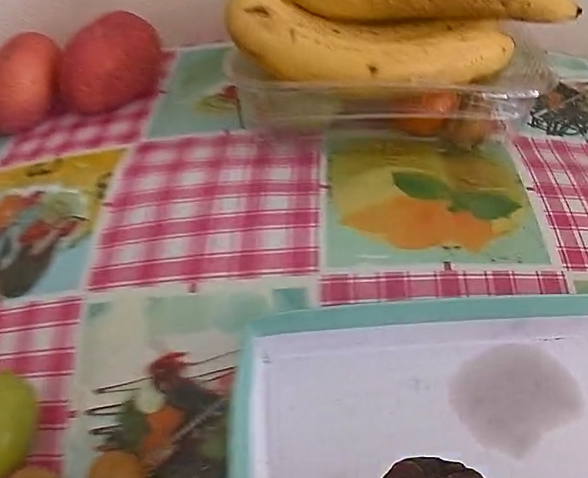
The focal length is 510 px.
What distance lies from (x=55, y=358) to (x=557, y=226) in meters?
0.271

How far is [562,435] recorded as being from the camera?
18.2 centimetres

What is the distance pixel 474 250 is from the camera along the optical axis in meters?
0.245

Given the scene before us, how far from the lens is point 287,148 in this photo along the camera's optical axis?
0.313 m

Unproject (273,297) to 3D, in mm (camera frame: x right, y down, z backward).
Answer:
(-10, 27, -239)

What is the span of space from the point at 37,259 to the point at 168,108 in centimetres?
14.3

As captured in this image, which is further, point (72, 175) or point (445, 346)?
point (72, 175)

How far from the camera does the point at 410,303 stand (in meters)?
0.200

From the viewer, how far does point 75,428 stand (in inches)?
8.32

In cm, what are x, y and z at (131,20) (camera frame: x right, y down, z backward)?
(-12.6, -16.4, -34.3)

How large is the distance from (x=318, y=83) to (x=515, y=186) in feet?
0.414

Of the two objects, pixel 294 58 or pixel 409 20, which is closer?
pixel 294 58

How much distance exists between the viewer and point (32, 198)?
1.007ft

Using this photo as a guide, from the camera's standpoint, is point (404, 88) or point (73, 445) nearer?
point (73, 445)

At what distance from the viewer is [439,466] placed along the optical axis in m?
0.103

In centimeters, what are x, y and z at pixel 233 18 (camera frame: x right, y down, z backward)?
(-3.9, -12.2, -26.6)

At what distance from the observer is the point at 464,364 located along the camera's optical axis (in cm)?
20.7

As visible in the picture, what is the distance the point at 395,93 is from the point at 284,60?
0.061 m

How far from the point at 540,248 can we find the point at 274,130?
0.588ft

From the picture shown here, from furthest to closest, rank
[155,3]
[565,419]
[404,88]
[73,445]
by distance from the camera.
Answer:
[155,3], [404,88], [73,445], [565,419]

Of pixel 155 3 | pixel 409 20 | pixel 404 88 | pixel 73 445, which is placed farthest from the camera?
pixel 155 3

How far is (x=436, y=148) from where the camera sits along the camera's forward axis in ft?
0.995
